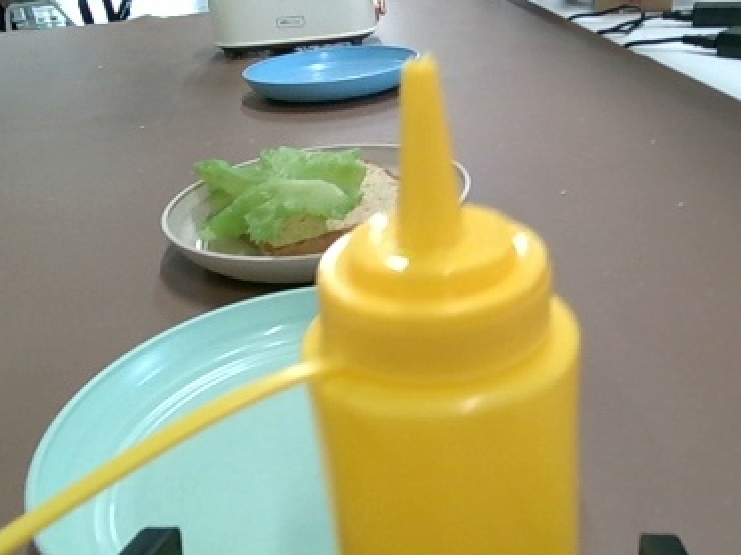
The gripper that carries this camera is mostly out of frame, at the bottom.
estimated depth of the yellow squeeze bottle at (445,335) - 0.113m
TCP correction for the yellow squeeze bottle at (445,335) - right by 0.007m, up by 0.056m
the mint-green plate at (245,485) depth along approach from the gripper tips - 0.125m
the lettuce at (293,183) horizontal side vs hand - left
